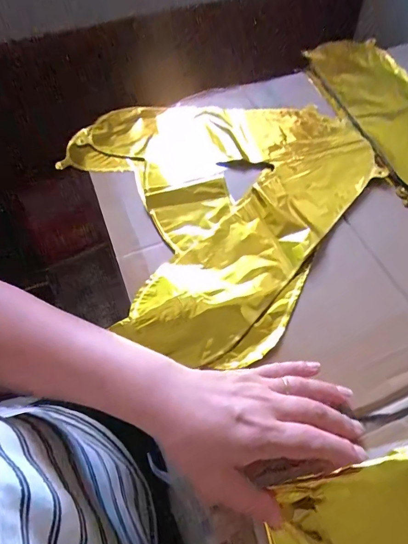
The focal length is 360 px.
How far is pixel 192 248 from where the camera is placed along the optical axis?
386mm

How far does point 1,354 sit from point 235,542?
0.213 m

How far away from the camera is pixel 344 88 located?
0.557 metres

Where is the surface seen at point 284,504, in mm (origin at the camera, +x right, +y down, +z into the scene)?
(58, 167, 258)

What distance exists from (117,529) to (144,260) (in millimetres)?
250

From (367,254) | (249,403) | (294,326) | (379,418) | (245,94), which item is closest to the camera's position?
(249,403)

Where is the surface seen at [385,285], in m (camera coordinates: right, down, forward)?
(0.180, 0.013, 0.356)

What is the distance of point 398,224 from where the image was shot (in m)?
0.397

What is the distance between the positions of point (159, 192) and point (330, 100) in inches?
12.48

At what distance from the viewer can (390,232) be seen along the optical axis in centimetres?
39.0

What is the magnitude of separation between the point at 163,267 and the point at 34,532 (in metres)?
0.227

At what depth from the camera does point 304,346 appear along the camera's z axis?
0.322 m

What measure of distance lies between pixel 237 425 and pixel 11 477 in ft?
0.450

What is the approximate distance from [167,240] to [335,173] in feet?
0.710

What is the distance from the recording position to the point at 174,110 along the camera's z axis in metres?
0.520

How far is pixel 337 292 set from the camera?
13.79 inches

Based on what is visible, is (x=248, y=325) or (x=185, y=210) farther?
(x=185, y=210)

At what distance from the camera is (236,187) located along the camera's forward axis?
1.422 ft

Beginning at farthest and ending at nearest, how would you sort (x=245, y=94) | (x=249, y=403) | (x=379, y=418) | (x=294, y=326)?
1. (x=245, y=94)
2. (x=294, y=326)
3. (x=379, y=418)
4. (x=249, y=403)

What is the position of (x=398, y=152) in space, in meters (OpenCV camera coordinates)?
(0.244, -0.151, 0.452)

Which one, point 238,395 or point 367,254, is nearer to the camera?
point 238,395

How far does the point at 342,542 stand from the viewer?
24.7cm

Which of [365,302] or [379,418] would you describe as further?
[365,302]
